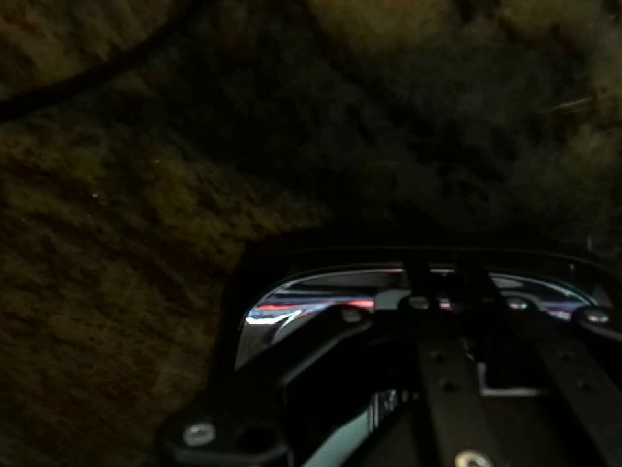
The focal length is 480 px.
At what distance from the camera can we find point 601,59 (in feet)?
0.497

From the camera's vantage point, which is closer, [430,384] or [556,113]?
[430,384]

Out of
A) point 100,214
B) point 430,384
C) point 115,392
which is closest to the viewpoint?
point 430,384

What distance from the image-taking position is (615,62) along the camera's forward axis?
0.151m

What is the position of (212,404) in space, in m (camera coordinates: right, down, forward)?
(-0.018, 0.032, 0.092)

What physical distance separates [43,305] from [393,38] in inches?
9.43

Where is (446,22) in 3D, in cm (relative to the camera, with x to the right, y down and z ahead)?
(4.4, -6.9, 15.2)

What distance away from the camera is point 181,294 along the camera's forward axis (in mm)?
258

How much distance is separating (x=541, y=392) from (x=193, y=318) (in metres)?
0.213

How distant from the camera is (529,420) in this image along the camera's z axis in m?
0.086

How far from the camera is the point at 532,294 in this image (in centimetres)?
16.7

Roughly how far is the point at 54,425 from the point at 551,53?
0.405 m

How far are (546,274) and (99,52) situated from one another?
181 mm

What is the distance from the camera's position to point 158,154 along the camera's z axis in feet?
0.666

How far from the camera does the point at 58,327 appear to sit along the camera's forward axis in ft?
0.960

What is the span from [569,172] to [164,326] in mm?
223

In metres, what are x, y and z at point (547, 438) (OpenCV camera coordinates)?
(0.042, 0.036, 0.081)

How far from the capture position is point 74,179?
0.714ft

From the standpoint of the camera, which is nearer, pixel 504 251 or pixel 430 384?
pixel 430 384

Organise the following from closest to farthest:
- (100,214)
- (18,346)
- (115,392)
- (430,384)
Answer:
(430,384) → (100,214) → (18,346) → (115,392)

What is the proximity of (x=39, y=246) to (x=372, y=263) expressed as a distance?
0.175 meters

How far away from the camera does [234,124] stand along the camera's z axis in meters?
0.188

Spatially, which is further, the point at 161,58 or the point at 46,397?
the point at 46,397
